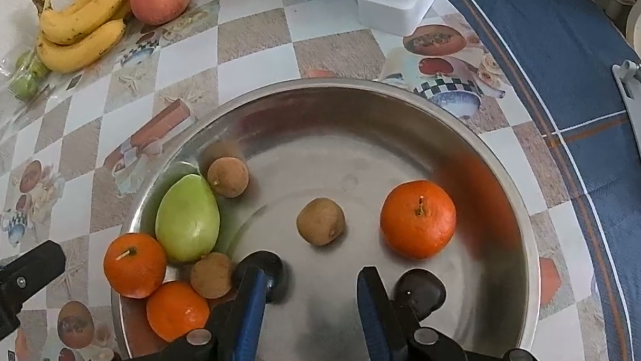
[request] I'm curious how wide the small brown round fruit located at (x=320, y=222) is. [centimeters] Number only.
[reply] 2.5
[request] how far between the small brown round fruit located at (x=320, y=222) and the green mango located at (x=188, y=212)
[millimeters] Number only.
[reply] 75
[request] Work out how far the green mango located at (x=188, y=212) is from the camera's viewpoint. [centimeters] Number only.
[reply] 17.5
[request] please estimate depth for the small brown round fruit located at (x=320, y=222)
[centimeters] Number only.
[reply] 16.8
